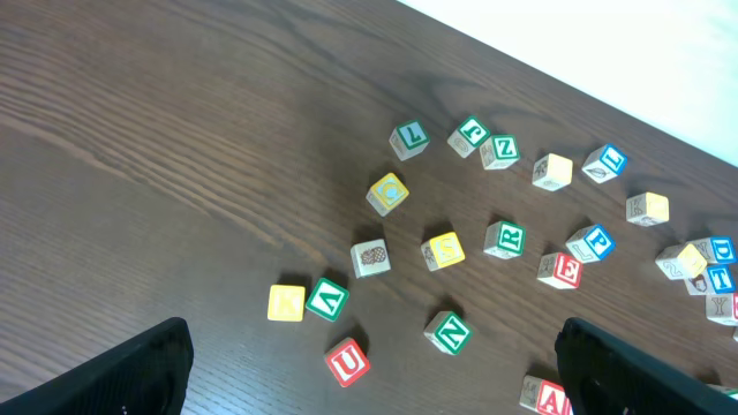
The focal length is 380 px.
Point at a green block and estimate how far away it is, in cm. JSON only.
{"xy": [329, 297], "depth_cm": 34.0}
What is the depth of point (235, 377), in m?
0.336
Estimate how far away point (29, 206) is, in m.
0.343
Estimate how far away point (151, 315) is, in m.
0.337
